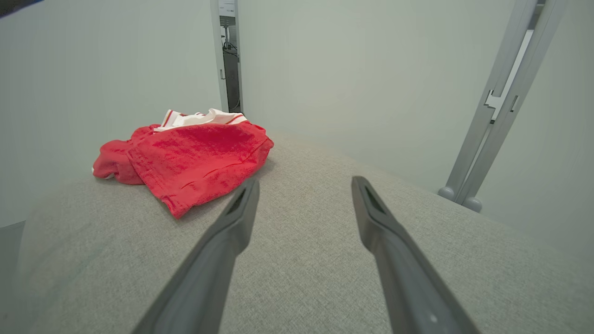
Operator: how far is pixel (140,131) from pixel (48,28) in real life
A) 801 millimetres
B) 1460 millimetres
C) 439 millimetres
Robot: C
Operator: what is distance between pixel (120,80) and pixel (249,267)
A) 427 millimetres
B) 781 millimetres
Robot: B
Operator: Now find how far pixel (55,285) is from pixel (448,40).
A) 1496 millimetres
B) 792 millimetres
Robot: B
Operator: How far does pixel (55,285) lie from the point of view of this shot?
A) 708 millimetres
B) 117 millimetres
C) 388 millimetres
D) 213 millimetres
Robot: D
Operator: Depth check: which is nearer the camera, pixel (48,28) or pixel (140,131)?
A) pixel (48,28)
B) pixel (140,131)
Robot: B
Operator: What distance separates pixel (249,267) from the camera?
A) 485 millimetres
B) 102 millimetres
C) 222 millimetres
Robot: C
Operator: How far is pixel (392,173) from me, looking through this camera?
A) 1066 millimetres
B) 492 millimetres
C) 724 millimetres
Robot: C
